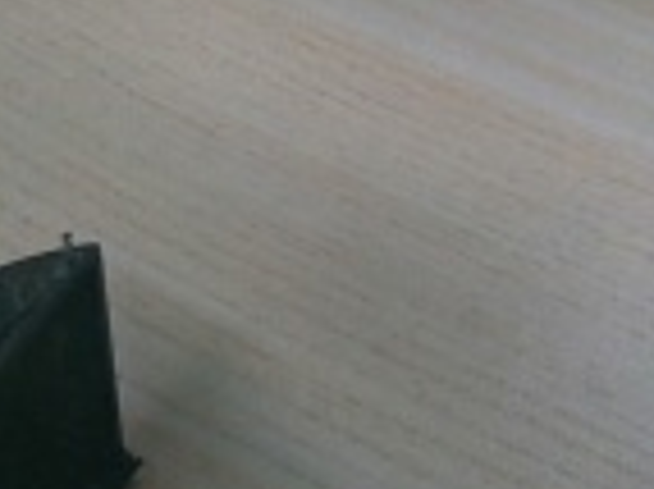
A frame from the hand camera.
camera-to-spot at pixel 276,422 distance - 10.4 centimeters.
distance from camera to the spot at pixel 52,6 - 13.2 centimeters.
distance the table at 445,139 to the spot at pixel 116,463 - 5.1 centimeters.
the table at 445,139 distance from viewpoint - 11.7 centimeters.
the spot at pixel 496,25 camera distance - 12.4 centimeters.
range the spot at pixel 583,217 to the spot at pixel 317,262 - 3.0 centimeters.
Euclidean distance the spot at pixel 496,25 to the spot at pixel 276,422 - 5.7 centimeters.
